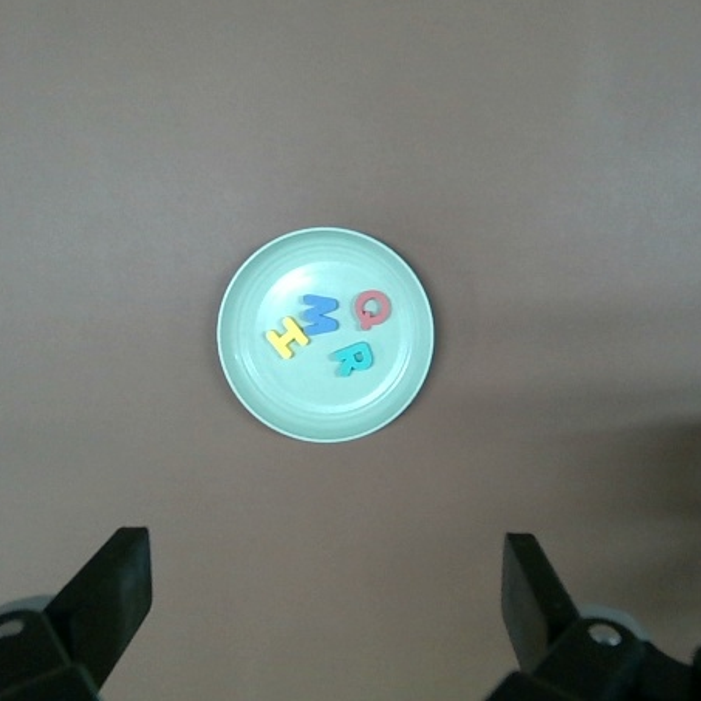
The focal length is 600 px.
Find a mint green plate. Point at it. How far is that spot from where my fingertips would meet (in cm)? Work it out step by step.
Where the fingertips would meet: pixel (327, 563), depth ≈ 16.4 cm
Mint green plate: pixel (345, 382), depth ≈ 57.5 cm
Ahead = object depth - fingertip depth = 57.5 - 16.4 = 41.1 cm
Right of the fingertips ≈ -0.8 cm
Down from the fingertips ≈ -1.8 cm
Straight-line distance = √(ahead² + right² + down²) = √(41.1² + (-0.8)² + (-1.8)²) = 41.1 cm
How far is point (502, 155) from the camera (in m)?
0.56
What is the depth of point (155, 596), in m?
0.61
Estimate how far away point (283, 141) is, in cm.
55.7
